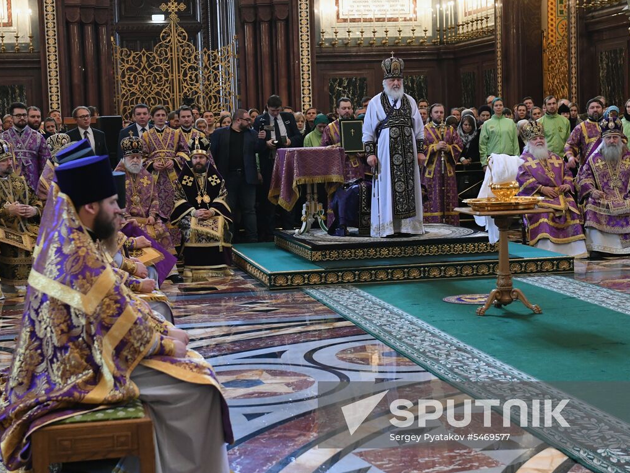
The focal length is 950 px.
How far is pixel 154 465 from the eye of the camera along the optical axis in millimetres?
3516

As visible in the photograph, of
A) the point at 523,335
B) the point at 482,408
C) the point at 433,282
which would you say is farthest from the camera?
the point at 433,282

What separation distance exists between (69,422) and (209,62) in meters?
15.3

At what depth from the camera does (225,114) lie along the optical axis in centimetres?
1274

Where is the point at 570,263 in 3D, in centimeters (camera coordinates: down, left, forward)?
(26, -249, 936)

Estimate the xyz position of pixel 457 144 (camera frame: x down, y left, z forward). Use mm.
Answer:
(-1263, -1959, 13091)

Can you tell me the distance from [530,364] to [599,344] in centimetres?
75

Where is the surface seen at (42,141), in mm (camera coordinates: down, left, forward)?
(-975, 2805, 9665)

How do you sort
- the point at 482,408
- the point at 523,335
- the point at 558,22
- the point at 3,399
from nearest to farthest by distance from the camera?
the point at 3,399 < the point at 482,408 < the point at 523,335 < the point at 558,22

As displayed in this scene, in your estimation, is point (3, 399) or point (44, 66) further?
point (44, 66)

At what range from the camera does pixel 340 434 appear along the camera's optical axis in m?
4.56

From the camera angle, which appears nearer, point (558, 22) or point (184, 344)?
point (184, 344)

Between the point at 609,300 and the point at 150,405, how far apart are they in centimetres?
513

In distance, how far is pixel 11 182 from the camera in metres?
9.09

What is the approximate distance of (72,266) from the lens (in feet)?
11.5

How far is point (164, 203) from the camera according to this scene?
390 inches

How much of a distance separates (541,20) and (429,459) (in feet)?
47.0

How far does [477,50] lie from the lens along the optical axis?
1839 cm

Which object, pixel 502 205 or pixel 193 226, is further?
pixel 193 226

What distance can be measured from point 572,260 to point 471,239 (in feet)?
3.28

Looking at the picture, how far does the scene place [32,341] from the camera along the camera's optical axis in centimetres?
359

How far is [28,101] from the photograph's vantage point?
57.9 ft

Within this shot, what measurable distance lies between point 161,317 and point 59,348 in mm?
690
